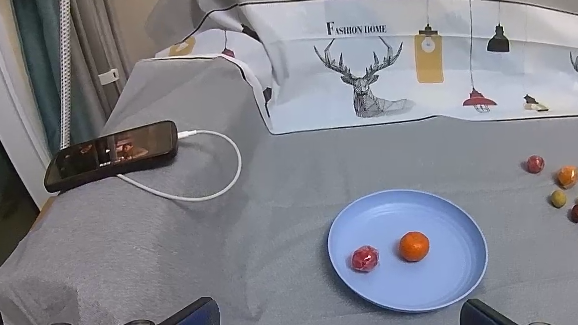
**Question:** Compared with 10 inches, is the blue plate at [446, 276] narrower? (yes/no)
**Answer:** yes

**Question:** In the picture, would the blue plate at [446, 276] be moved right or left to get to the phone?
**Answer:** left

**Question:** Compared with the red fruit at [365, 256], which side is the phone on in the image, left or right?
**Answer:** left

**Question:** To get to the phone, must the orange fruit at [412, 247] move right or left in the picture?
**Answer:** left

